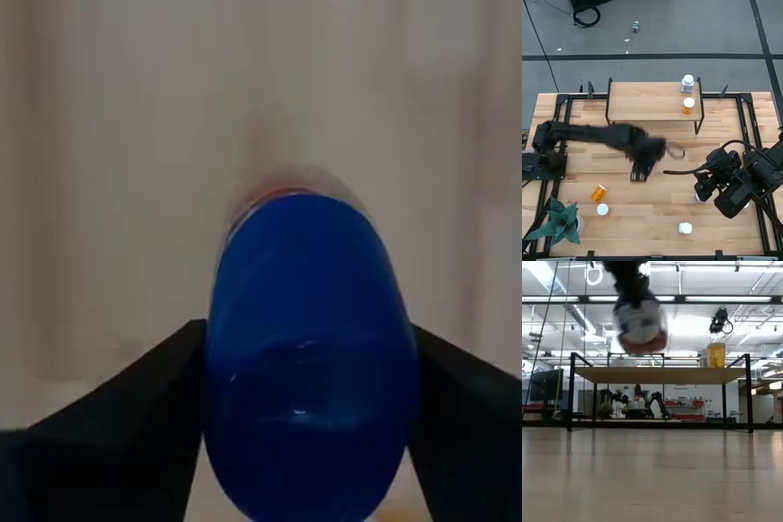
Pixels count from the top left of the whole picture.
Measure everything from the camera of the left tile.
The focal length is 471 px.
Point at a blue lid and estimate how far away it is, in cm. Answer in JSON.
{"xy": [306, 348], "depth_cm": 7.7}
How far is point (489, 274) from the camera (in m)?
0.286
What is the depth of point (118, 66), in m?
0.273
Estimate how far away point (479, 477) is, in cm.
7.0
